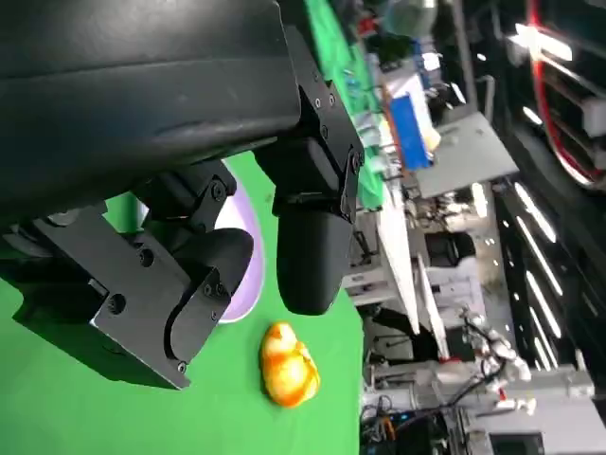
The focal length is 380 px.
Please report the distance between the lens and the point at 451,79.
approx. 5245 mm
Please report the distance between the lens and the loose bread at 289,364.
approx. 443 mm
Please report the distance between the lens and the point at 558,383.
approx. 2453 mm
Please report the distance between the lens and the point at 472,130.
approx. 1640 mm
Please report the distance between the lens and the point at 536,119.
approx. 5359 mm
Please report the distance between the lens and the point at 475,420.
approx. 2474 mm
